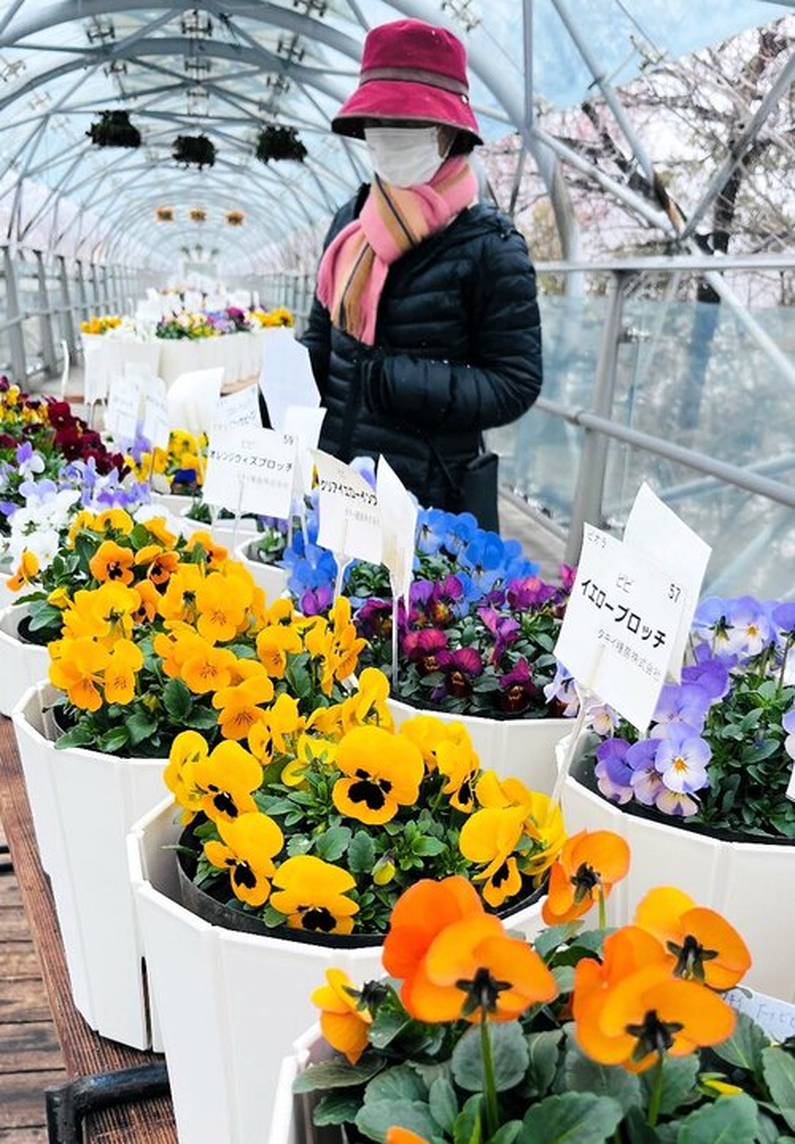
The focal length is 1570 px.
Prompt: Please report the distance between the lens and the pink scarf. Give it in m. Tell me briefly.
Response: About 2.8 m from the camera.

